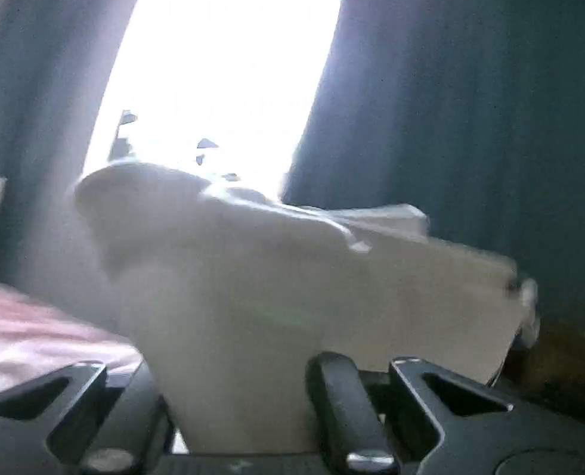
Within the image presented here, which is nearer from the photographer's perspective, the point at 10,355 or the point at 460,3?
the point at 10,355

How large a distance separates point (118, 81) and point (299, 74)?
2.601 ft

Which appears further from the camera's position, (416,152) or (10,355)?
(416,152)

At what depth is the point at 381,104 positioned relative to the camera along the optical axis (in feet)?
5.342

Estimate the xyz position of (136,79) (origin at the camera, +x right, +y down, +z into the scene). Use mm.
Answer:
(-686, -713, 1822)

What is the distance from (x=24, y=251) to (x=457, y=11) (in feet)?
7.144

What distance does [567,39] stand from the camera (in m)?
1.581

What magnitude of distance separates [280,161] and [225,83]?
41.7 centimetres

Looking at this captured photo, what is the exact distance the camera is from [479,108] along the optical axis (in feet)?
5.288

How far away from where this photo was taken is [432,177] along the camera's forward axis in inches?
63.67

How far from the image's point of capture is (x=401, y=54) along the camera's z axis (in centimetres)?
162.9

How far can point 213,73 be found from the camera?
5.939 ft

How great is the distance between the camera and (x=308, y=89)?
5.832 feet

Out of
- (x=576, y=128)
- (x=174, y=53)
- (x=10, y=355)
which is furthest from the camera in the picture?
(x=174, y=53)

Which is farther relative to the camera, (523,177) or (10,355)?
(523,177)

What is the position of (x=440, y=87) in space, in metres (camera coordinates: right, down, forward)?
(0.596, -0.582, 1.620)

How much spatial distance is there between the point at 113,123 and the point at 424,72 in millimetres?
1322

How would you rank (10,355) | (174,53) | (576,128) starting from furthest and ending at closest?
(174,53) → (576,128) → (10,355)

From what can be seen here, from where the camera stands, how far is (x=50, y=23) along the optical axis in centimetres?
161.2

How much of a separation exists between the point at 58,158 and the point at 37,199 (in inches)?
8.43

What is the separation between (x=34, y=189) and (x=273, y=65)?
1.168 meters

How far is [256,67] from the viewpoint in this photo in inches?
70.88

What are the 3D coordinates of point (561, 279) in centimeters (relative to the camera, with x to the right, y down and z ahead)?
(110.8, 17.4, 157.8)
